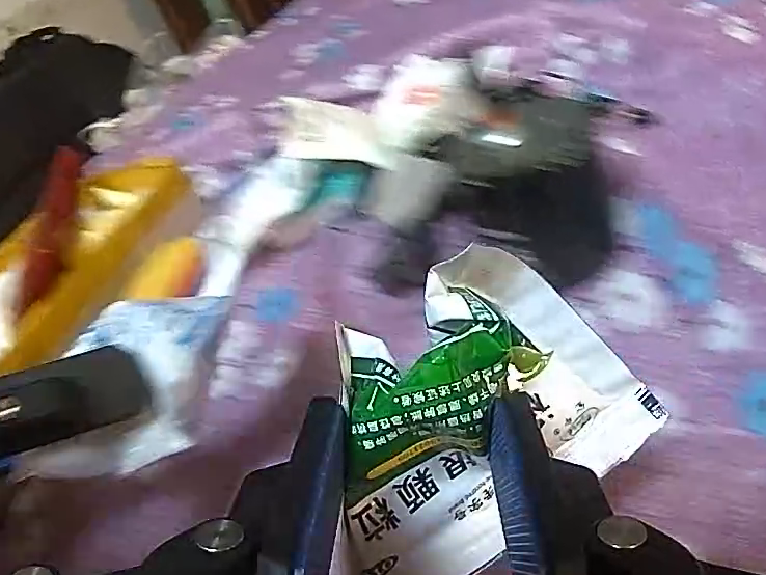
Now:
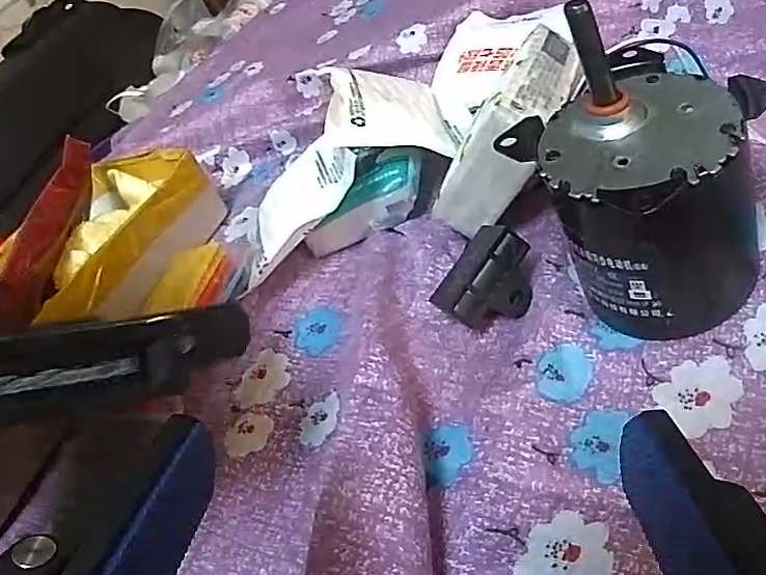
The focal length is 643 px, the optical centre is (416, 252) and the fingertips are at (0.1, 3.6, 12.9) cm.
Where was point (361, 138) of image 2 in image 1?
[317, 152]
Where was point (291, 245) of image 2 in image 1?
[255, 239]
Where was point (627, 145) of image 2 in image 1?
[511, 149]
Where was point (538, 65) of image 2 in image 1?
[461, 97]
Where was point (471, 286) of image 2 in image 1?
[394, 263]
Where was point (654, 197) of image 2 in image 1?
[515, 188]
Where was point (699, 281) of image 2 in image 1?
[560, 252]
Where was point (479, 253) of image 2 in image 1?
[402, 239]
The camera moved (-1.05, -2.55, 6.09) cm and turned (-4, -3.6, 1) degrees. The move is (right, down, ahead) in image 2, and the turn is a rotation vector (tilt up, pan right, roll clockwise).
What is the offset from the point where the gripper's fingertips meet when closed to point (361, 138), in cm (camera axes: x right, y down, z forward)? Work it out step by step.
In image 1: (317, 152)
Lens distortion: small
Corrected for the turn = (317, 152) rotated by (4, 3.6, -1) degrees = (355, 108)
Disparity in y = 108 - 138 = -30 px
Pixels from centre = 108 - 252 = -144 px
Depth = (focal length * move down - pixels from centre * move ahead) / disparity = (643 * (-2.55) - (-144) * 6.09) / (-30) = (-1639.65 - (-876.96)) / (-30) = -762.69 / (-30) = 25.4 cm
Right of the camera = (x - centre x) * depth / focal length = (361 - 416) * 25.4 / 643 = -2.2 cm
Down from the camera = (y - centre y) * depth / focal length = (138 - 252) * 25.4 / 643 = -4.5 cm
From the fingertips = (right, down, depth) - fingertips = (-2.2, -4.5, 25.4) - (0.1, 3.6, 12.9) = (-2.3, -8.1, 12.5) cm
Between the fingers? no
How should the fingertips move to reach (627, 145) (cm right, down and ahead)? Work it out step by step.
In image 1: (511, 149)
Lens distortion: too large to triangulate
Depth by eye ≈ 15.6 cm
Right of the camera ≈ 5.4 cm
Down from the camera ≈ -2.7 cm
From the fingertips = (right, down, depth) - fingertips = (5.4, -2.7, 15.6) - (0.1, 3.6, 12.9) = (5.3, -6.3, 2.7) cm
Between the fingers? no
